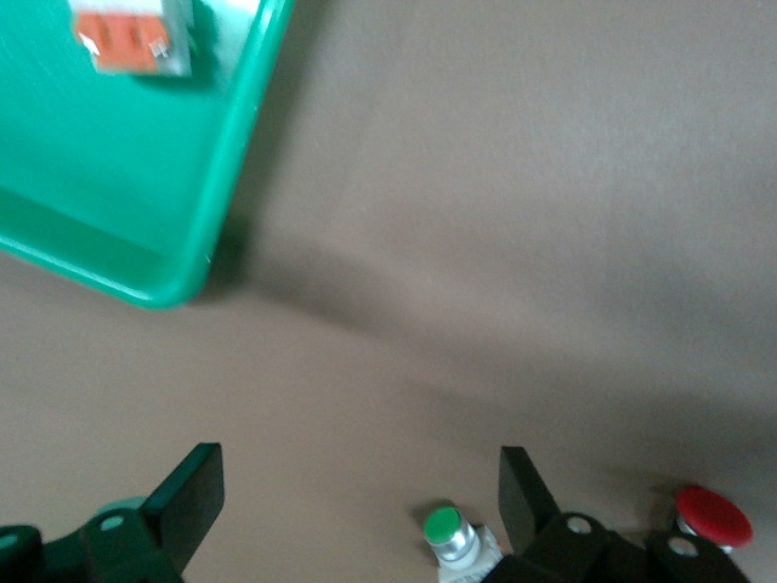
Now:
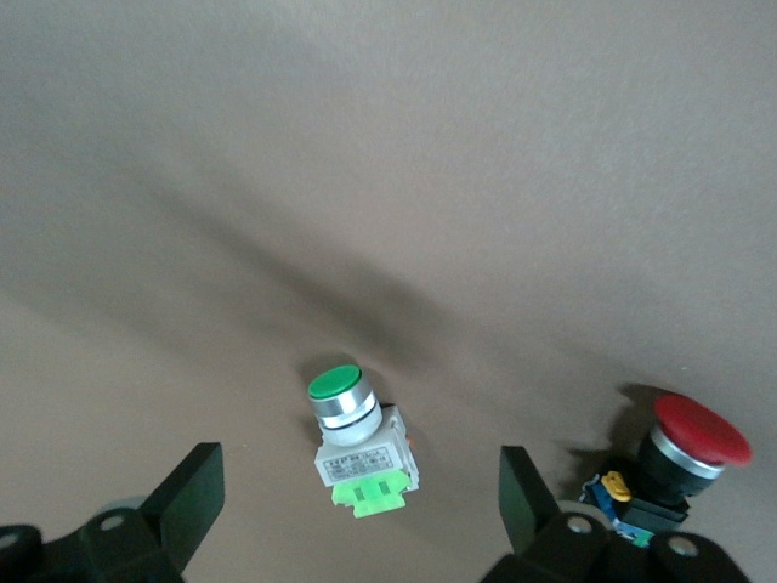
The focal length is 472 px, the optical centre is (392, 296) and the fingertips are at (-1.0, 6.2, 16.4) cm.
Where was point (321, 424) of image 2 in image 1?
[439, 556]
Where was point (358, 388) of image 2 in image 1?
[462, 527]
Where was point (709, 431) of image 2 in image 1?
[718, 519]
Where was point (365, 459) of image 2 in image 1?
[476, 577]
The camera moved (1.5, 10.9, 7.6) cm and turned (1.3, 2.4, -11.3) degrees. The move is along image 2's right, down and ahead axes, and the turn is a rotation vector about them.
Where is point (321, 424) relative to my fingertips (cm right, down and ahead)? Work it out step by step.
Same point in image 1: (439, 556)
Lens distortion: small
Without the rotation = (439, 556) rotated by (-1.3, -2.4, 11.3) degrees = (366, 572)
Shift in y = 572 - 424 = 148 px
Pixels from centre = 572 - 296 = 276 px
Depth = (focal length * move down - pixels from centre * move ahead) / shift = (472 * 10.9 - 276 * 7.6) / 148 = (5144.8 - 2097.6) / 148 = 3047.2 / 148 = 20.6 cm
Right of the camera = (x - centre x) * depth / focal length = (321 - 392) * 20.6 / 472 = -3.1 cm
Down from the camera = (y - centre y) * depth / focal length = (424 - 296) * 20.6 / 472 = 5.6 cm
From the fingertips = (right, down, depth) - fingertips = (-3.1, 5.6, 20.6) - (-1.0, 6.2, 16.4) = (-2.1, -0.6, 4.2) cm
Between the fingers? no
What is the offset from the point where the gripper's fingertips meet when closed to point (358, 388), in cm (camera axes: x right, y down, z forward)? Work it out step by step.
Same point in image 1: (462, 527)
Lens distortion: small
Without the rotation = (462, 527) rotated by (-1.3, -2.4, 11.3) degrees = (395, 547)
Shift in y = 547 - 388 = 159 px
Pixels from centre = 547 - 296 = 251 px
Depth = (focal length * move down - pixels from centre * move ahead) / shift = (472 * 10.9 - 251 * 7.6) / 159 = (5144.8 - 1907.6) / 159 = 3237.2 / 159 = 20.4 cm
Right of the camera = (x - centre x) * depth / focal length = (358 - 392) * 20.4 / 472 = -1.5 cm
Down from the camera = (y - centre y) * depth / focal length = (388 - 296) * 20.4 / 472 = 4.0 cm
From the fingertips = (right, down, depth) - fingertips = (-1.5, 4.0, 20.4) - (-1.0, 6.2, 16.4) = (-0.5, -2.2, 4.0) cm
Between the fingers? no
